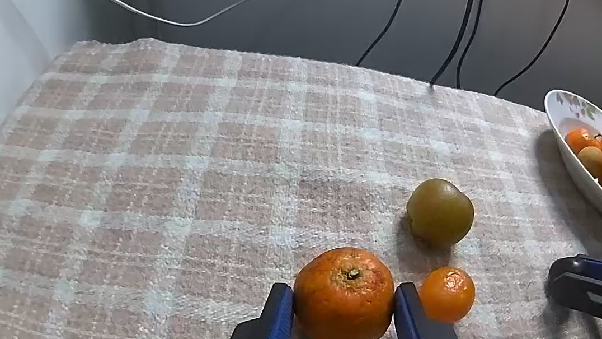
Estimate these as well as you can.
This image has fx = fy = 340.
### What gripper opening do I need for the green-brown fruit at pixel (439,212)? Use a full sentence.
To grasp the green-brown fruit at pixel (439,212), the gripper must open about 0.033 m.

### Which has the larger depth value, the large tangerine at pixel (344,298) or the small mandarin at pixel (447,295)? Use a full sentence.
Checking the large tangerine at pixel (344,298) against the small mandarin at pixel (447,295), the farther from the camera turns out to be the small mandarin.

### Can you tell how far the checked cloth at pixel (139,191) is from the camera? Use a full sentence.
The checked cloth at pixel (139,191) sits 0.146 m from the camera.

